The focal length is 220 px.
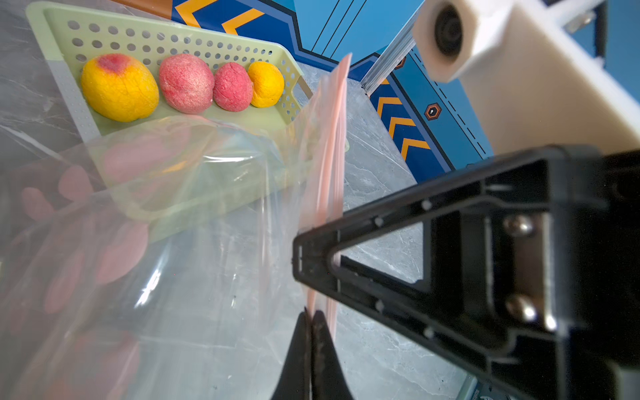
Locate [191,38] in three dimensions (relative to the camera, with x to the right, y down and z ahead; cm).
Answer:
(-15.4, -18.8, 28.5)

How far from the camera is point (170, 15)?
40.9 centimetres

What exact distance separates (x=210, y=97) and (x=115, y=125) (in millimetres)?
109

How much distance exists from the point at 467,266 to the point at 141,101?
1.033ft

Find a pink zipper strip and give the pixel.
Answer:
[329, 156]

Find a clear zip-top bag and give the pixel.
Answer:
(208,242)

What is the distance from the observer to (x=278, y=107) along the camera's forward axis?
0.417m

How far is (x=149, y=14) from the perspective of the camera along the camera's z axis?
374 mm

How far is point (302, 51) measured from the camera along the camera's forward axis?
0.587 m

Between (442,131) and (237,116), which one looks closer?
(237,116)

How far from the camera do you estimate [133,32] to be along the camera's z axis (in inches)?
9.60

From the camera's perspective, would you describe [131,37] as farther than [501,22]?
Yes

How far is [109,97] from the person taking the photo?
0.738 ft

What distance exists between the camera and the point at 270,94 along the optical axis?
369mm

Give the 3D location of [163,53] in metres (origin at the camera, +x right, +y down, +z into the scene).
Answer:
(-0.184, -0.165, 0.277)

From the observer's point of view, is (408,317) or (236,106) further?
(236,106)

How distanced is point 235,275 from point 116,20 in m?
0.278

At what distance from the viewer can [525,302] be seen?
2.40 inches

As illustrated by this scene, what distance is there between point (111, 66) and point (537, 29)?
0.319 meters
